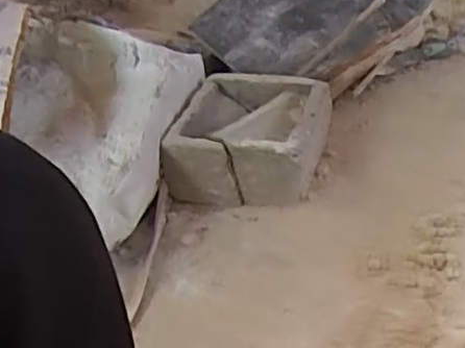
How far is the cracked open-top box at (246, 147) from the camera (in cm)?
100.3
